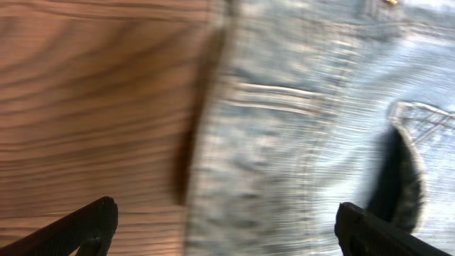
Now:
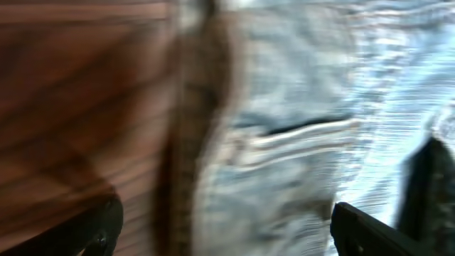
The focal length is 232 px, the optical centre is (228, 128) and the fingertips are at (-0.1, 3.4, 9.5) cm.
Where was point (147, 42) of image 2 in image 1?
[192, 34]
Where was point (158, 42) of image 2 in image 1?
[198, 35]
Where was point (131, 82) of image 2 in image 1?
[180, 58]
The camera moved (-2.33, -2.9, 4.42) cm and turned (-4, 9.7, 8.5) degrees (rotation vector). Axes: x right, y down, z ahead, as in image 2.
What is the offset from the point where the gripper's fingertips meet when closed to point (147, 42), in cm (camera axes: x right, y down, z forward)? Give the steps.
Match in image 1: (192, 34)
Lens distortion: small
Without the rotation = (192, 34) rotated by (4, -9.7, -8.5) degrees = (132, 19)
Shift in y = 19 - 42 = -23 px
Pixels from centre = 19 - 128 = -109 px
Depth = (focal length · move down - pixels from centre · move ahead) / shift = (232 · (-2.9) - (-109) · 4.42) / (-23) = (-672.8 - (-481.78)) / (-23) = -191.02 / (-23) = 8.3 cm
Right of the camera = (x - centre x) · depth / focal length = (147 - 228) · 8.3 / 232 = -2.9 cm
Down from the camera = (y - centre y) · depth / focal length = (42 - 128) · 8.3 / 232 = -3.1 cm
From the fingertips = (right, down, depth) - fingertips = (-2.9, -3.1, 8.3) - (-0.1, 3.4, 9.5) = (-2.8, -6.5, -1.2) cm
If I closed now, would that point be between the fingertips? no
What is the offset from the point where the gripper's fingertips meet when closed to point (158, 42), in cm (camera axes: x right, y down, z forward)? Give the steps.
Match in image 1: (198, 35)
Lens distortion: small
Without the rotation = (198, 35) rotated by (4, -9.7, -8.5) degrees = (139, 20)
Shift in y = 20 - 42 = -22 px
Pixels from centre = 20 - 128 = -108 px
Depth = (focal length · move down - pixels from centre · move ahead) / shift = (232 · (-2.9) - (-108) · 4.42) / (-22) = (-672.8 - (-477.36)) / (-22) = -195.44 / (-22) = 8.9 cm
Right of the camera = (x - centre x) · depth / focal length = (158 - 228) · 8.9 / 232 = -2.7 cm
Down from the camera = (y - centre y) · depth / focal length = (42 - 128) · 8.9 / 232 = -3.3 cm
From the fingertips = (right, down, depth) - fingertips = (-2.7, -3.3, 8.9) - (-0.1, 3.4, 9.5) = (-2.6, -6.7, -0.6) cm
If I closed now, would that point be between the fingertips? no
